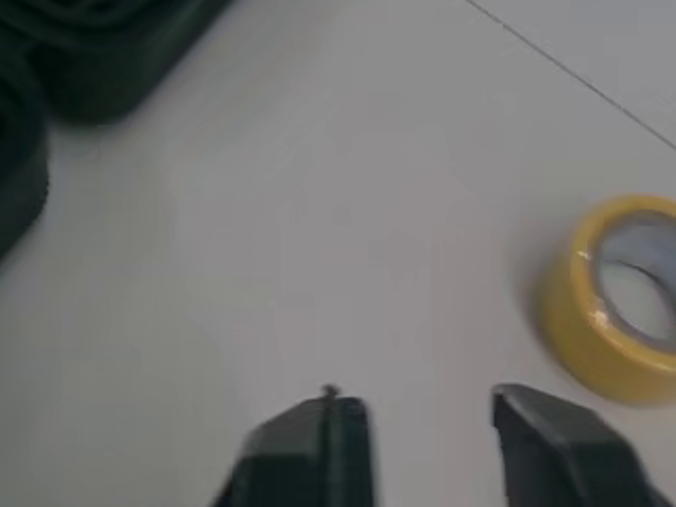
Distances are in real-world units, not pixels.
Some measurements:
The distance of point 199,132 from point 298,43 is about 0.041 meters.
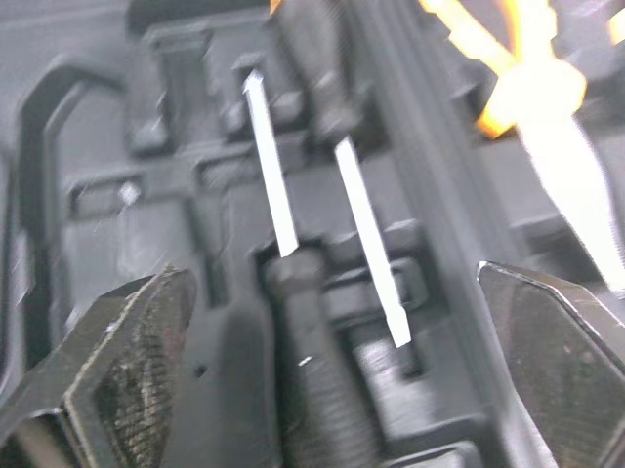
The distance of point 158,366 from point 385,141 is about 0.107 meters.
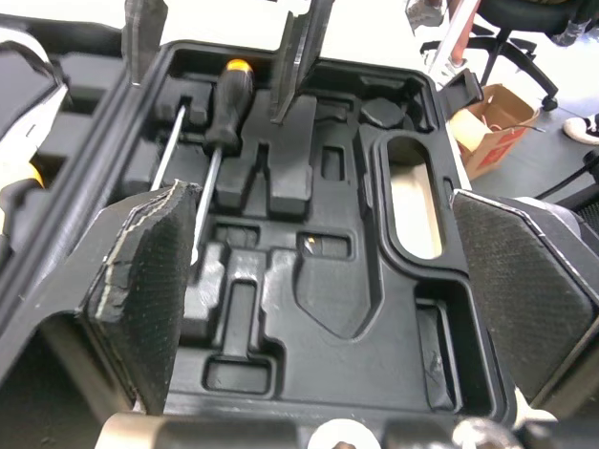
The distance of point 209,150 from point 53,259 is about 0.100 meters.
